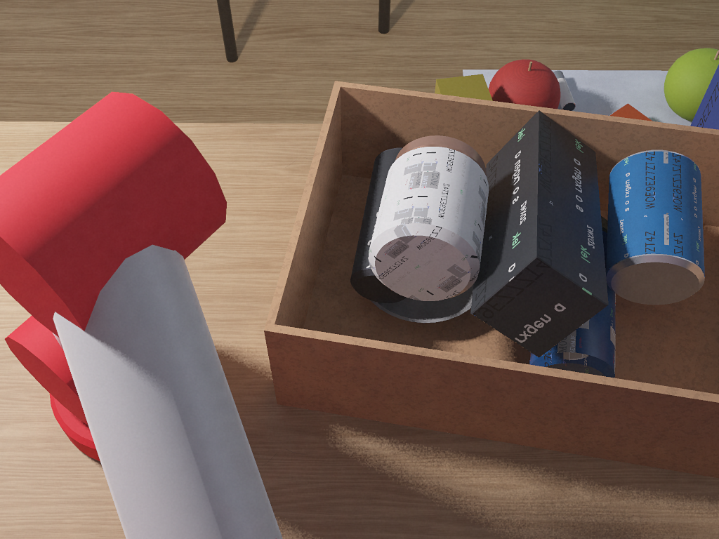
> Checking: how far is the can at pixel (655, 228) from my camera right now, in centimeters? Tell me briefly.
It's 64 cm away.
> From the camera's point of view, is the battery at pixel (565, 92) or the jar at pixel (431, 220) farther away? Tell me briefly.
The more distant is the battery.
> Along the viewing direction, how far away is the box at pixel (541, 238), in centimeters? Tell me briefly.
58 cm.
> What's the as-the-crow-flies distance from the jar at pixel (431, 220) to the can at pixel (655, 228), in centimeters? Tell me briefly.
approx 19 cm
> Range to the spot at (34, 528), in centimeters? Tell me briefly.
About 63 cm from the camera.
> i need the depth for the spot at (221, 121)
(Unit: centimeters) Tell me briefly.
Looks like 188 cm.
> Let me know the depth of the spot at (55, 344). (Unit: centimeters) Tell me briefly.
Estimated at 55 cm.
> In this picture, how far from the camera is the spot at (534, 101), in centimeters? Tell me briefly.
I'd say 81 cm.
